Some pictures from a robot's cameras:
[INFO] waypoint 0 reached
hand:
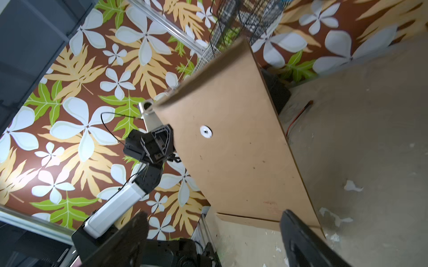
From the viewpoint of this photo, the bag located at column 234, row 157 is 10.0 in away.
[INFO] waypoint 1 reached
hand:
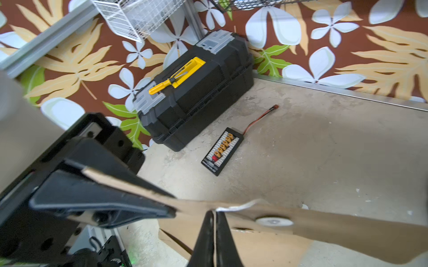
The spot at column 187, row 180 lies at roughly 19.0 in from the camera.
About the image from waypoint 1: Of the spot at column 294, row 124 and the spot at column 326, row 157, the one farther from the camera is the spot at column 294, row 124.
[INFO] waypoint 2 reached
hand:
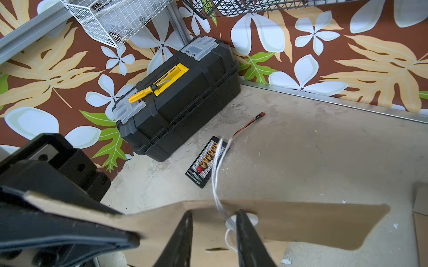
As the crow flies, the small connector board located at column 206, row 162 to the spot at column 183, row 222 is 14.4 in.
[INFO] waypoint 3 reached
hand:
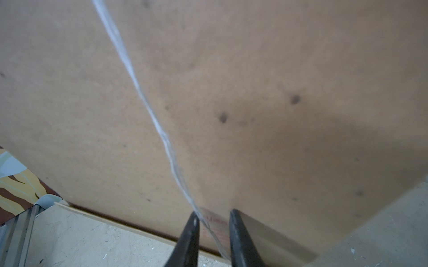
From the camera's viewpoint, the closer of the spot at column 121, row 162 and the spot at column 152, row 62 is the spot at column 152, row 62.
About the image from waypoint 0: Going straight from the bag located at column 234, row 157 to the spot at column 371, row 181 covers 10.3 in.
